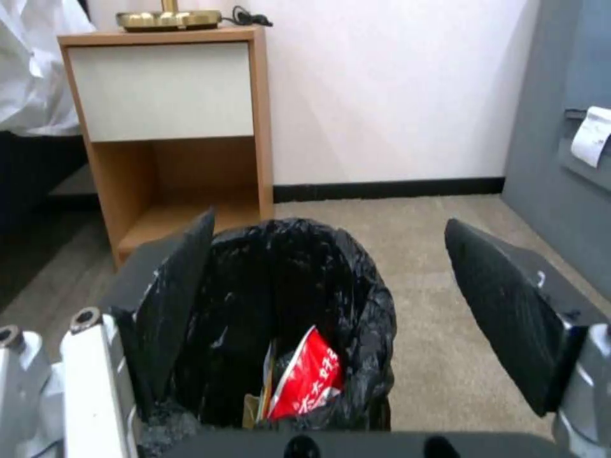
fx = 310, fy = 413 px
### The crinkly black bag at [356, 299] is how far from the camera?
approx. 35.9 centimetres

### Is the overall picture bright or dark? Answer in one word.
bright

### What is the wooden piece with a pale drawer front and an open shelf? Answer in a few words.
a nightstand

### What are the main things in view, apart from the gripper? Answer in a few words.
lined trash bin, wooden nightstand, red wrapper, carpet

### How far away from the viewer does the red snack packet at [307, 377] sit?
approx. 42.8 centimetres

